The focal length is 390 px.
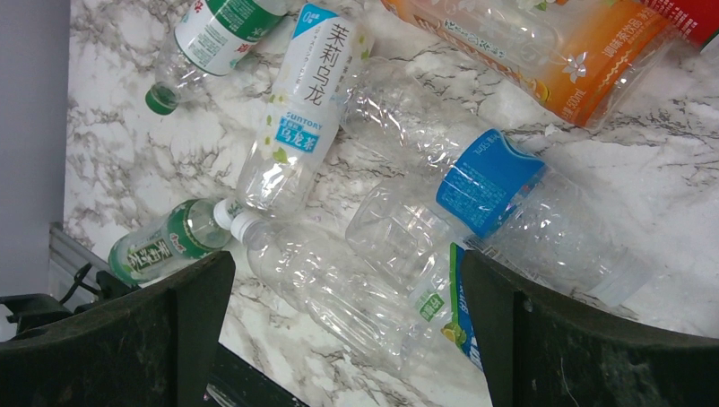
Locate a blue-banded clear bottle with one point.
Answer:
(481, 183)

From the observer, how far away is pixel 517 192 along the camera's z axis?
216mm

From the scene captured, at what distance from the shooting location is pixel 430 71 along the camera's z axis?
303 millimetres

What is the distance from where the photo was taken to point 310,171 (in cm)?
32.8

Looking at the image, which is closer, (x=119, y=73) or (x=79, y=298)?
(x=119, y=73)

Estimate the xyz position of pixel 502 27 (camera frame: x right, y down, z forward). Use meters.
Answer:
(0.080, -0.098, 0.215)

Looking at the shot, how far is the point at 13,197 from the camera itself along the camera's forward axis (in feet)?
2.149

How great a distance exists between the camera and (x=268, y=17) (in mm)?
349

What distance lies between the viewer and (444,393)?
0.314 meters

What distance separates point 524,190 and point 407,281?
9.2 centimetres

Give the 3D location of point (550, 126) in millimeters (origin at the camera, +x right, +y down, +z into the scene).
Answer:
(128, -51, 259)

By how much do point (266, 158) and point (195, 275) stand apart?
0.211 metres

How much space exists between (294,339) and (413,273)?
20.7 cm

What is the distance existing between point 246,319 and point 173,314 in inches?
14.29

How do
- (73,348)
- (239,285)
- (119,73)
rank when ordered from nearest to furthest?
(73,348), (239,285), (119,73)

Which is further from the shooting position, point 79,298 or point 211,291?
point 79,298

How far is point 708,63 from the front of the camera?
0.702 ft

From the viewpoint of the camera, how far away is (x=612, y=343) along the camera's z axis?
0.061 metres
